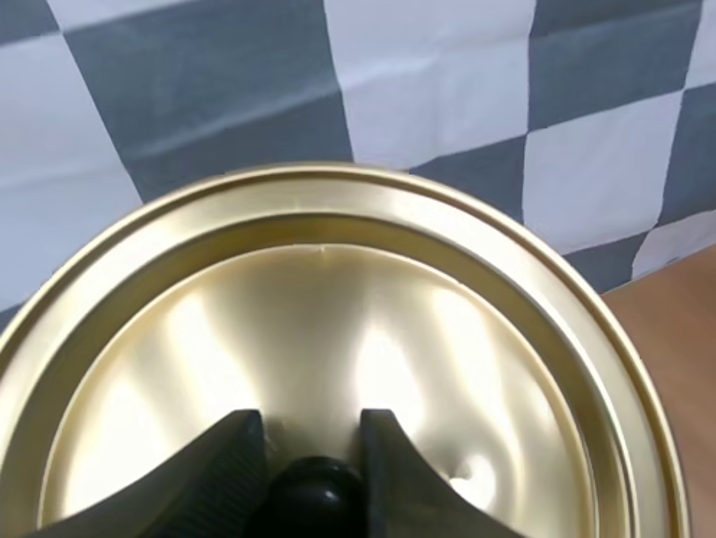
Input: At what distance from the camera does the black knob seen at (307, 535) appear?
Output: 4.3 in.
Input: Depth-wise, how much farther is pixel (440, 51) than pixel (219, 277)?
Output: 10.5 in.
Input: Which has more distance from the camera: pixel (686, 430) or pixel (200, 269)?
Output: Pixel (686, 430).
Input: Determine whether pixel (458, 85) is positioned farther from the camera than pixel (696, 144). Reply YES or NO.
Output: NO.
